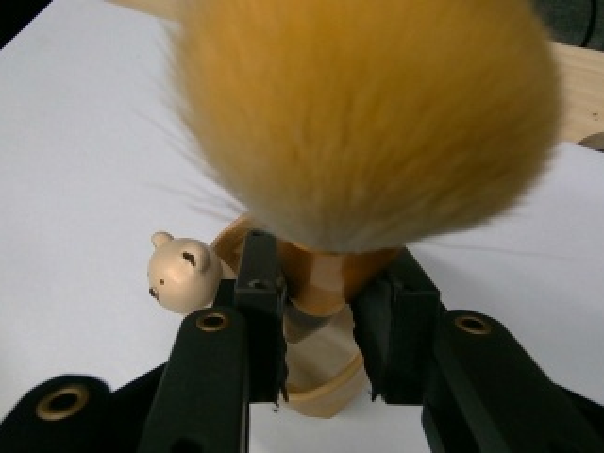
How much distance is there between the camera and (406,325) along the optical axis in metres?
0.075

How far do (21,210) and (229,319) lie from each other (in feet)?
1.060

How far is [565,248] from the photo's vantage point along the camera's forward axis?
21.4 centimetres

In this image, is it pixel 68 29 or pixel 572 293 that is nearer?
pixel 572 293

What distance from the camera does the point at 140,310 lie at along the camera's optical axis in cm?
24.9

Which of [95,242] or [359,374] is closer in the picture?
[359,374]

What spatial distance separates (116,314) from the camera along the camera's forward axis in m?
0.251

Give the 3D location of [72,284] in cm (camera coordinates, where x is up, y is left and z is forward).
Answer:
(-3.9, 15.6, 26.9)

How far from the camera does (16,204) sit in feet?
1.041

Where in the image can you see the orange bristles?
(369, 106)

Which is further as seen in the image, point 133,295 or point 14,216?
point 14,216

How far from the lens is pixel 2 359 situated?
0.255 meters

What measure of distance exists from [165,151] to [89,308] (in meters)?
0.124

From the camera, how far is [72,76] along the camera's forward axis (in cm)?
37.5

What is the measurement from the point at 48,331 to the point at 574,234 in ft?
1.028

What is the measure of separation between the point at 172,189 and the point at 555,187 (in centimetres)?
23.6

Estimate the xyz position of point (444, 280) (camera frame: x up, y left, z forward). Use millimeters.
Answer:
(-28, -74, 218)

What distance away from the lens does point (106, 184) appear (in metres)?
0.304

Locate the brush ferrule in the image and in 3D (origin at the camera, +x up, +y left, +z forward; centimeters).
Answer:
[327,278], at (-1.0, -0.5, 8.0)
